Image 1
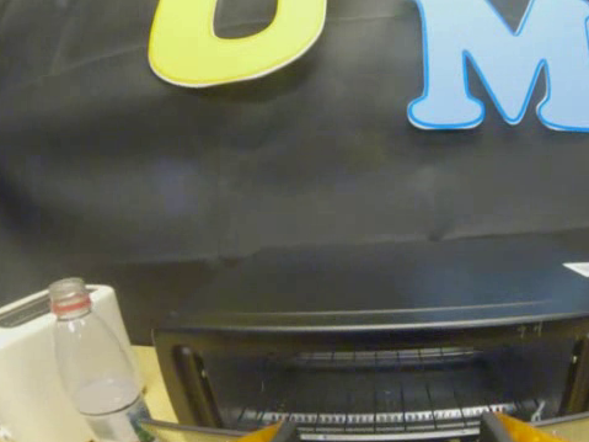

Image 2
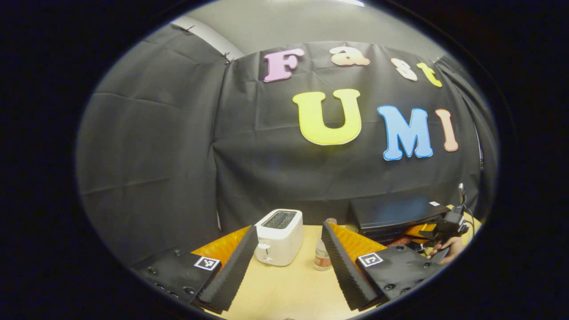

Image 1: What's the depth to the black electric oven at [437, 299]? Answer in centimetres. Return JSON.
{"result_cm": 23.7}

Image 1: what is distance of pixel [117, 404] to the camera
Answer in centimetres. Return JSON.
{"result_cm": 26.0}

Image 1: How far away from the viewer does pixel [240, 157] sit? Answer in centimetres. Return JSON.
{"result_cm": 58.7}

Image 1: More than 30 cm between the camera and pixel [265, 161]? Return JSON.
{"result": true}

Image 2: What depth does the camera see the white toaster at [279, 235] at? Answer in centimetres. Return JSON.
{"result_cm": 36.0}

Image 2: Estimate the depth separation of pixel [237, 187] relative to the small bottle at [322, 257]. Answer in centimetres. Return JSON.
{"result_cm": 46.4}

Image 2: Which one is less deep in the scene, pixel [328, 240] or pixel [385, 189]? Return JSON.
{"result": "pixel [328, 240]"}

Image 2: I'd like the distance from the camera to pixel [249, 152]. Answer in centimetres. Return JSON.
{"result_cm": 76.1}

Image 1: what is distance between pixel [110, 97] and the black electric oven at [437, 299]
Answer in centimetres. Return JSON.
{"result_cm": 64.8}

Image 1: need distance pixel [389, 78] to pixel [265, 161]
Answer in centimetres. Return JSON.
{"result_cm": 23.4}

